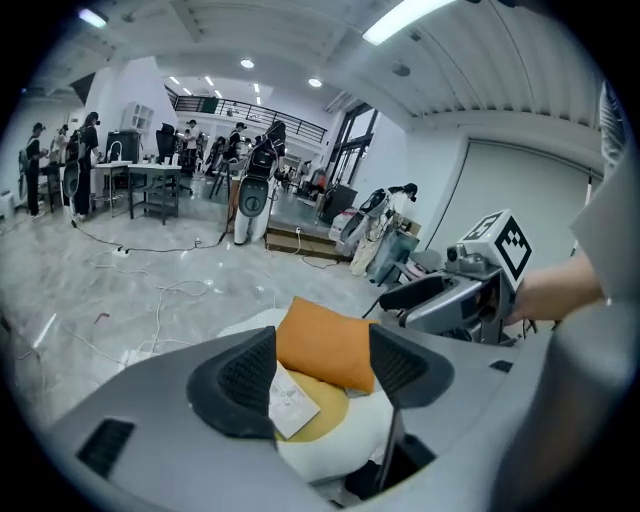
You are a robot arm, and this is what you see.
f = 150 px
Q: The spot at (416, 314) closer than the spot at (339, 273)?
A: Yes
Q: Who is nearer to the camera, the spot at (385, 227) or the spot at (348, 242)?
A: The spot at (385, 227)
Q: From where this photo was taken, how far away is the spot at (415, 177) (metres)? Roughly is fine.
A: 2.0 meters
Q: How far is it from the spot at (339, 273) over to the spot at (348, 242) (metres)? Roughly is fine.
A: 0.5 meters
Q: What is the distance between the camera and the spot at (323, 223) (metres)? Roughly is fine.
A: 3.0 meters
